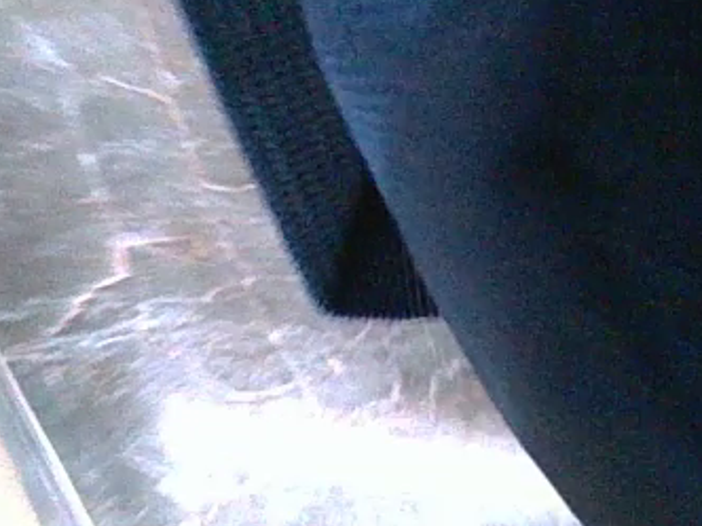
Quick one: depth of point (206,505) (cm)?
It's 13.0 centimeters away.
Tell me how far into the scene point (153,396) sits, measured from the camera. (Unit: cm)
Maybe 12.6 centimeters.
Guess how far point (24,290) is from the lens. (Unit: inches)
Approximately 5.0 inches.
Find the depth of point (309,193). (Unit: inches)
About 3.8 inches from the camera.
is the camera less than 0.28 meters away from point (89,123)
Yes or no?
yes
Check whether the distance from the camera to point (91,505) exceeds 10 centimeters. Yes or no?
yes
